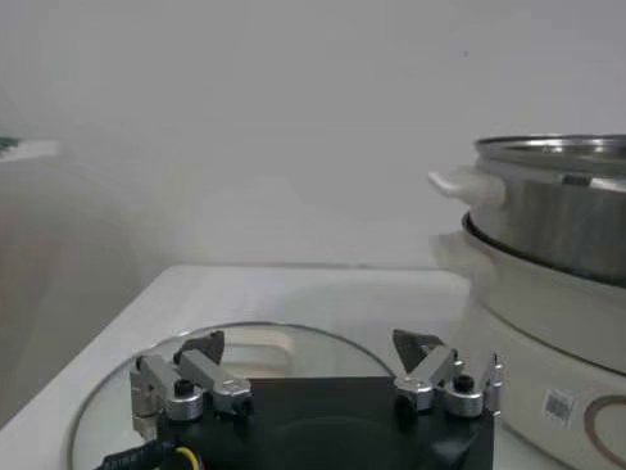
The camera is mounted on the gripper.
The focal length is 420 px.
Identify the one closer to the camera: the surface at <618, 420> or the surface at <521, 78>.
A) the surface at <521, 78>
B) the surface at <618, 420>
B) the surface at <618, 420>

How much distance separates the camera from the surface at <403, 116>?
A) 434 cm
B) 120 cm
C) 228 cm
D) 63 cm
D) 63 cm

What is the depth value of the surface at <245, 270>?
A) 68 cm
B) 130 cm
A) 68 cm

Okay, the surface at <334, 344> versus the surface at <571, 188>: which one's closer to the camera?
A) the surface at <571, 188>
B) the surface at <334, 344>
A) the surface at <571, 188>

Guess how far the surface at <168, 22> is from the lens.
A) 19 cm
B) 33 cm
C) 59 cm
C) 59 cm

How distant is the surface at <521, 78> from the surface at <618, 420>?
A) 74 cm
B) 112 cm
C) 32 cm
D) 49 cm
D) 49 cm

